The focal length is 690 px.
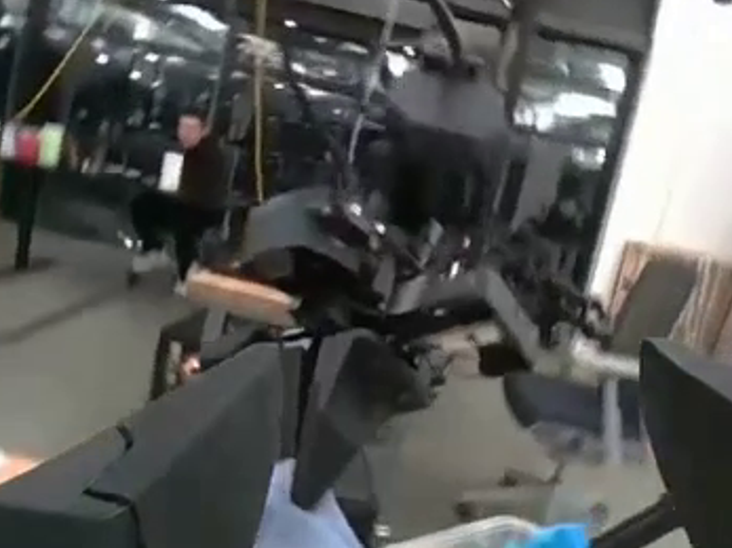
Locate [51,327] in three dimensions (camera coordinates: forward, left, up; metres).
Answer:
(3.656, 1.627, -0.277)

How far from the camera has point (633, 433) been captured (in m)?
2.363

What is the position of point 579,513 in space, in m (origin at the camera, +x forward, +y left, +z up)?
(2.673, -0.846, -0.945)

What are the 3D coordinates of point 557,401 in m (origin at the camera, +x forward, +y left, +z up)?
(2.427, -0.692, -0.457)

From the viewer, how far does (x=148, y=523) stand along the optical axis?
6.4cm

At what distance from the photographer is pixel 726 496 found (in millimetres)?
81

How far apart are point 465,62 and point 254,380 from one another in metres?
0.312

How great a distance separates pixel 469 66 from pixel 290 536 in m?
0.253

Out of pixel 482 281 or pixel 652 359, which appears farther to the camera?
pixel 482 281

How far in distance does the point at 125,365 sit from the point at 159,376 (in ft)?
2.675

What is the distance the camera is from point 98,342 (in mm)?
3584

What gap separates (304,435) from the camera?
1.018 feet

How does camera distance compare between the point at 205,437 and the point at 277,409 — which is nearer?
the point at 205,437

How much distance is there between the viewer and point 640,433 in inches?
93.11

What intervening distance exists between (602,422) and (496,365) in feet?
7.208

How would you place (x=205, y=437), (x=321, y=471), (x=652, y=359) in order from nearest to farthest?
(x=205, y=437) → (x=652, y=359) → (x=321, y=471)

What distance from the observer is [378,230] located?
337 mm

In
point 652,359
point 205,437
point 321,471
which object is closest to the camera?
point 205,437

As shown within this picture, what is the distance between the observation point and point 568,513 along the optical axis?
2660 mm

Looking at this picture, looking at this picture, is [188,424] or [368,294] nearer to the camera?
[188,424]

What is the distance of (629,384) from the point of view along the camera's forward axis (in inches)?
90.88

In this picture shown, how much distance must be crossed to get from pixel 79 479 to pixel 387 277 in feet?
0.903
